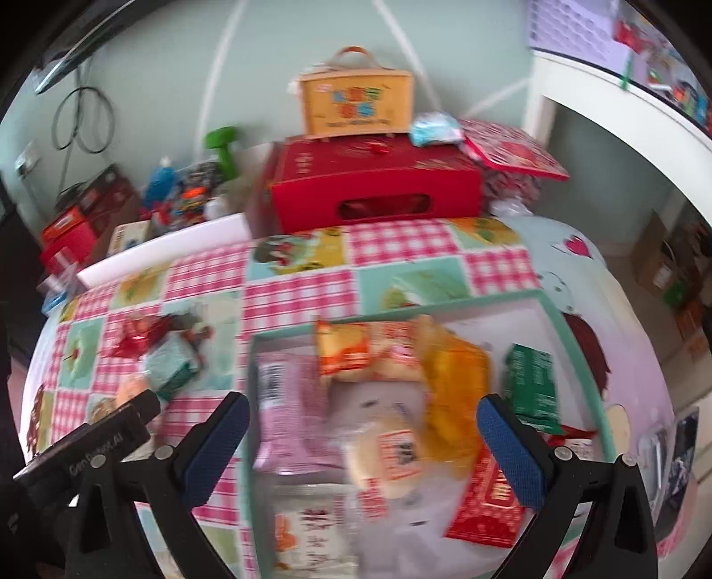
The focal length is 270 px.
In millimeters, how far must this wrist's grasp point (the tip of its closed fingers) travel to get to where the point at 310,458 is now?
84

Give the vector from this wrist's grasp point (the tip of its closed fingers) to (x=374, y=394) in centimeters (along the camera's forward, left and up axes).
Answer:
(9.2, -1.1, -3.1)

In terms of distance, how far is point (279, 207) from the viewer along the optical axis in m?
0.379

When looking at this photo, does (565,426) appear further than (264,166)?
No

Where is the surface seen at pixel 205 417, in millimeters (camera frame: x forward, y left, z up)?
(217, 147, -98)

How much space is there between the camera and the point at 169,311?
0.282 meters

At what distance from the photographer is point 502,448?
7.9cm

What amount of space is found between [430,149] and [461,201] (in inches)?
4.79

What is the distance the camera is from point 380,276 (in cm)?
28.8

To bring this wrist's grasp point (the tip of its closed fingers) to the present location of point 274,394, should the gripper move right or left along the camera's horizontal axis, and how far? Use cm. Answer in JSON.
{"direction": "left", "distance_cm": 6.4}

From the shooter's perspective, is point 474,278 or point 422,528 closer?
point 422,528

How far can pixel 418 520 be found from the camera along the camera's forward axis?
160 millimetres

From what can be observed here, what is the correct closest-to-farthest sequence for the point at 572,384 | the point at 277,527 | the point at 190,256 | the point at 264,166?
the point at 277,527, the point at 572,384, the point at 190,256, the point at 264,166

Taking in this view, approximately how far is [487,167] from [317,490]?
54.1cm

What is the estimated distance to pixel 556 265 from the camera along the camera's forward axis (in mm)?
290

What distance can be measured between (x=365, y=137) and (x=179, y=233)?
38.1 centimetres

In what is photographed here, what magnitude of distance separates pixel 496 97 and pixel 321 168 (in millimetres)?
494

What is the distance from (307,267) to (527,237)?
0.299 metres

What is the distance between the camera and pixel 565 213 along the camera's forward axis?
72.8 centimetres

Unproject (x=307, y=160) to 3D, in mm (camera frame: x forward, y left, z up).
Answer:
(408, 90, 262)

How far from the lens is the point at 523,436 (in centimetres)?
7.2

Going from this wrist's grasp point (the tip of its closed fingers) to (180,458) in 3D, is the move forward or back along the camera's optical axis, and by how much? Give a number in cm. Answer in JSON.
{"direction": "back", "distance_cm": 7.0}

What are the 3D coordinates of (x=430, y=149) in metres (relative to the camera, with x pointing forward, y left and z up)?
(0.424, -0.128, 0.300)

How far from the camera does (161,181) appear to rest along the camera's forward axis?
44.7 cm

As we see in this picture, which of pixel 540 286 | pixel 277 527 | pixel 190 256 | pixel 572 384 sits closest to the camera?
pixel 277 527

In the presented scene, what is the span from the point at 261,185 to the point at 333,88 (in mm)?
221

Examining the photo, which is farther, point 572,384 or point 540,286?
point 540,286
